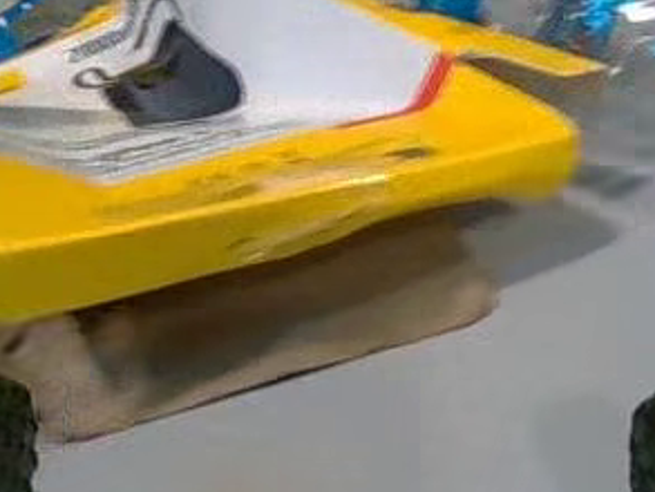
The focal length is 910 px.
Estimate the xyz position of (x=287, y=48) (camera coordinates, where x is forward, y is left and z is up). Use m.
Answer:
(0.203, 0.009, 0.043)

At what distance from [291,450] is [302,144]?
6.5 centimetres

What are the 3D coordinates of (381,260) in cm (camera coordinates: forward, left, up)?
(17.6, -1.0, -0.3)

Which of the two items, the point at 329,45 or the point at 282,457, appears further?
the point at 329,45

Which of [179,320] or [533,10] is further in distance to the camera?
[533,10]

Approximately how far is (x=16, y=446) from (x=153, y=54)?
16.3 centimetres

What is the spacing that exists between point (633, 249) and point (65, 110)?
0.479 feet

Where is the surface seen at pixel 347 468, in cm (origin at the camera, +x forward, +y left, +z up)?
(12.8, -0.3, -3.2)

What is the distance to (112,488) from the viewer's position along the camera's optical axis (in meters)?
0.13

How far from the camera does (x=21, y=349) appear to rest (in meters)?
0.17

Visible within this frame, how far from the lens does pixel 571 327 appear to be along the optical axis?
0.15 m

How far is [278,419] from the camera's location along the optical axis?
140 mm

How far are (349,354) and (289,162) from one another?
0.122ft

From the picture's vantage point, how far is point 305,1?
7.91 inches

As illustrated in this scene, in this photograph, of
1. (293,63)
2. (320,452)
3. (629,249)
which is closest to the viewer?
(320,452)

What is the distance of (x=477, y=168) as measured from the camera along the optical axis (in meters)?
0.16

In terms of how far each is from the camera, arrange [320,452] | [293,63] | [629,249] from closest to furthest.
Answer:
[320,452] → [629,249] → [293,63]

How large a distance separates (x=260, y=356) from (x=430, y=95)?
0.213 feet

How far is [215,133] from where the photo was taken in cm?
19.5

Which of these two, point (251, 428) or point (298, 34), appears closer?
point (251, 428)

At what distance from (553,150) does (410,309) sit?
0.04m

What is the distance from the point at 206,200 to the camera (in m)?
0.15

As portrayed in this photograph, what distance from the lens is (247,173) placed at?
161mm
